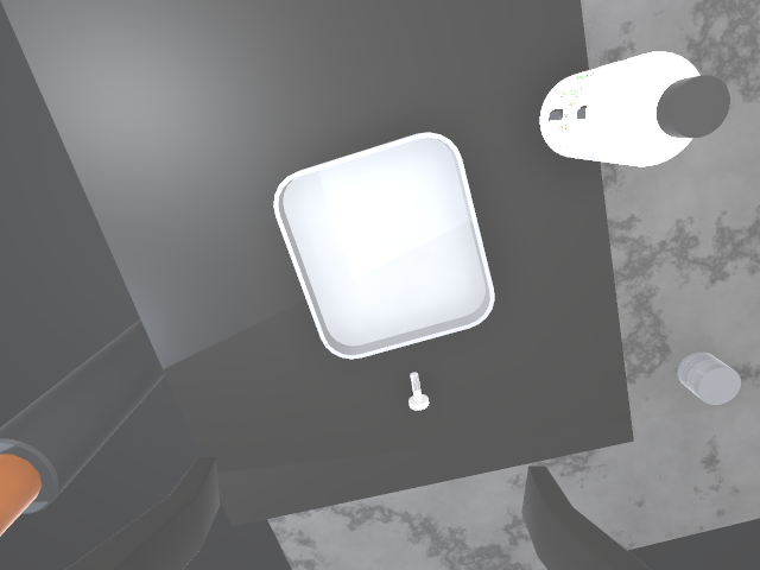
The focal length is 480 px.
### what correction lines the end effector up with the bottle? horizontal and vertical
right 14.4 centimeters / up 10.8 centimeters

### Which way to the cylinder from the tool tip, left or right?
right

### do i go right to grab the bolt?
yes

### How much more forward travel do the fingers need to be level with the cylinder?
26.9 centimeters

